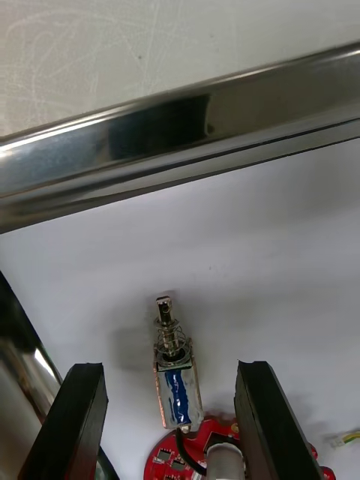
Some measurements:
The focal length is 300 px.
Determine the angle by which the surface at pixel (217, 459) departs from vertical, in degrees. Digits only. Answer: 2
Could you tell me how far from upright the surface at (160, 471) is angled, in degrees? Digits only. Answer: 79
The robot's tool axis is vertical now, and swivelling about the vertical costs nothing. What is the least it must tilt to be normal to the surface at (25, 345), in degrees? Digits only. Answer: 10
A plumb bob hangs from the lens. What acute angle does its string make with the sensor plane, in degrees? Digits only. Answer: 69
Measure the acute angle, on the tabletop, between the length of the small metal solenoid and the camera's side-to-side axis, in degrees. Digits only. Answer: 82
